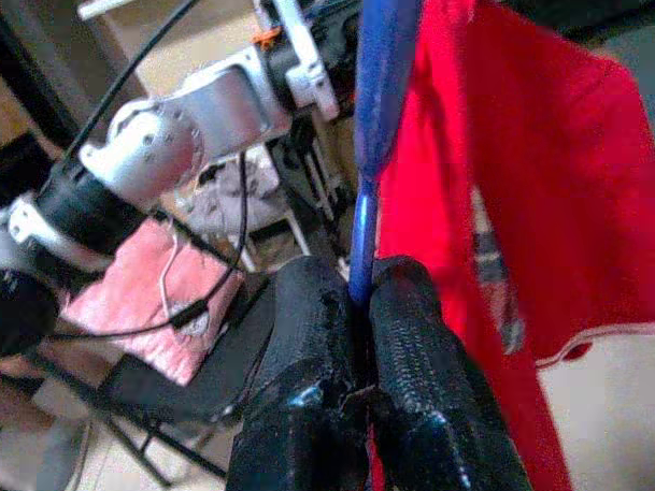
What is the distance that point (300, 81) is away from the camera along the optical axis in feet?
0.880

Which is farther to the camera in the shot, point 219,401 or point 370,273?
point 219,401

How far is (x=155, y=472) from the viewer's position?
1096 millimetres

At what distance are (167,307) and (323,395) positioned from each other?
0.849 metres

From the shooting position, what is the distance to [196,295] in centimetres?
88.0

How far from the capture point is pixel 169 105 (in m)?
0.261

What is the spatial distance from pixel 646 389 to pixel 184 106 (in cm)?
102.0

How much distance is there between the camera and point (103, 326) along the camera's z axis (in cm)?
82.2

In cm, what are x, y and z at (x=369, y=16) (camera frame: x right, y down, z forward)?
(0.8, -4.1, 7.7)

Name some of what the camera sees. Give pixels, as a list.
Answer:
- blue hanger (378, 120)

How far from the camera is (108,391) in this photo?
2.974 ft

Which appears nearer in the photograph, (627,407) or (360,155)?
(360,155)

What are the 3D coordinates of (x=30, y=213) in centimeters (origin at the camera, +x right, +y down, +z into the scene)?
(-18.3, -2.0, 26.7)

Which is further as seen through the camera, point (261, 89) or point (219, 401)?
point (219, 401)

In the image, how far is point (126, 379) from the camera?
35.83 inches

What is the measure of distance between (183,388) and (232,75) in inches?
28.96

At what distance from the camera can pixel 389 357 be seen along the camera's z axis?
0.066 meters

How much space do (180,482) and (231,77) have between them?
1.146 m
